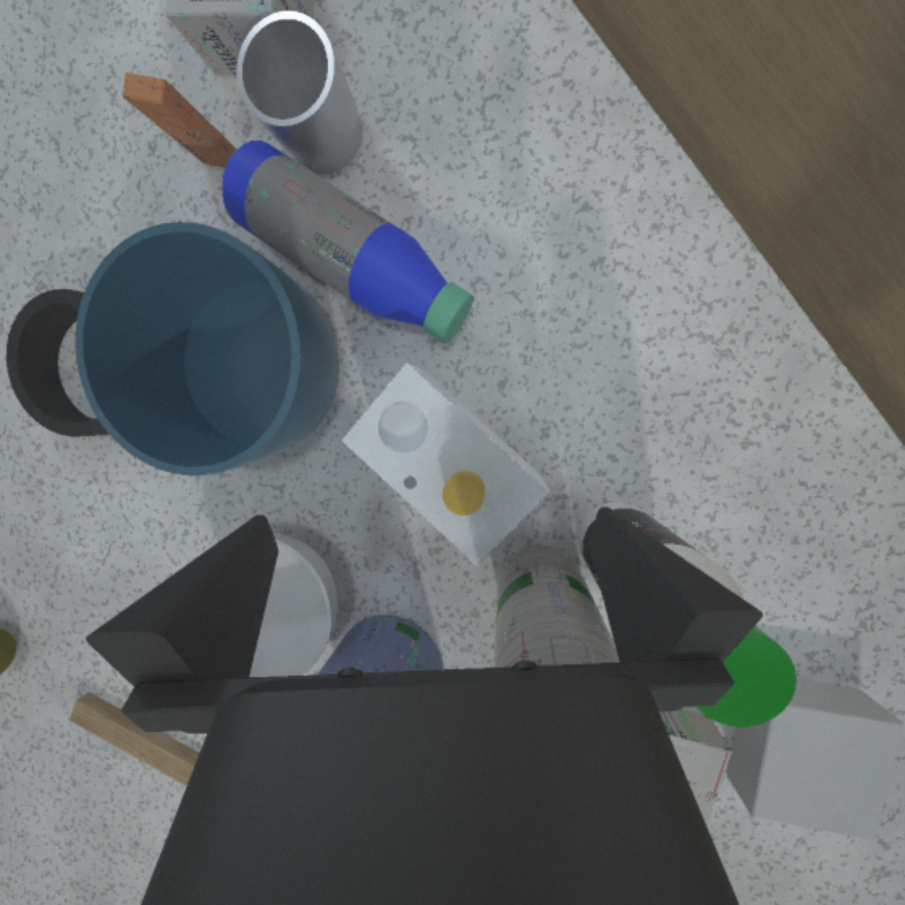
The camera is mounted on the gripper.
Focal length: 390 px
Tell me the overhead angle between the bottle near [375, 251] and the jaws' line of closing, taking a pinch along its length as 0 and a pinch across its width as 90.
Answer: 34°
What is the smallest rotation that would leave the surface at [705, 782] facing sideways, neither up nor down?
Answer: 90°
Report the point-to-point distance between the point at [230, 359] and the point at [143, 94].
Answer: 0.132m
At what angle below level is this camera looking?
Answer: 80°
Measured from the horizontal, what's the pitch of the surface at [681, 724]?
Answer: 90°
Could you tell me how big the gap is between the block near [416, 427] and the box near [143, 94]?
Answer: 0.176m
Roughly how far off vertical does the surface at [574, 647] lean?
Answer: 0°
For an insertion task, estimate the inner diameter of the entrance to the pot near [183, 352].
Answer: 0.116m
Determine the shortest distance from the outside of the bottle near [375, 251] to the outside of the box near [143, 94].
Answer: 0.036m
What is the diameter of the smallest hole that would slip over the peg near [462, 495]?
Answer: 0.019m
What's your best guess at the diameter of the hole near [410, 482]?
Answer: 0.007m
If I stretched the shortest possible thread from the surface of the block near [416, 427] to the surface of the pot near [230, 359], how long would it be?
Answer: 0.028m
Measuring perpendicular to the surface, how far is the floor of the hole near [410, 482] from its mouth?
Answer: 0.008m
